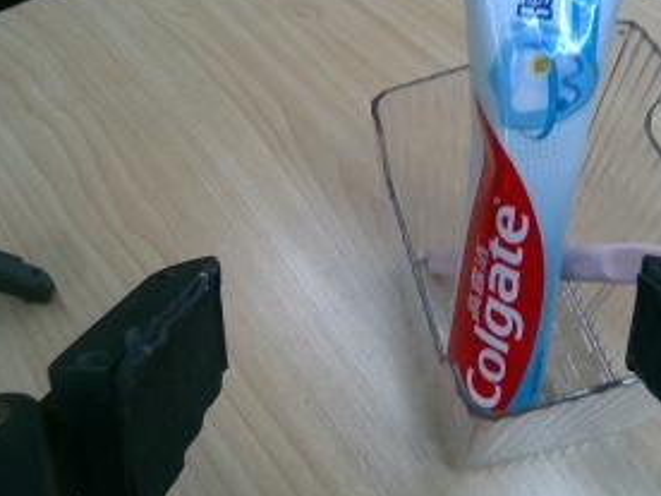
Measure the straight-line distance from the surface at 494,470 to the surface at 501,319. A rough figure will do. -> approximately 0.08 m
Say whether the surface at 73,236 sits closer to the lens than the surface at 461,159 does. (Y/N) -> N
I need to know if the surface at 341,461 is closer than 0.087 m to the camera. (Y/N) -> N
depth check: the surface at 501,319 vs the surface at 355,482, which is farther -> the surface at 355,482
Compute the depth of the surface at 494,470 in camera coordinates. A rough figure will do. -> approximately 0.20 m
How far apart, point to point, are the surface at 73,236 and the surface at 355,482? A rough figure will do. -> approximately 0.20 m
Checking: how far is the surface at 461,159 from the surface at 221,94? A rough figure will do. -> approximately 0.20 m
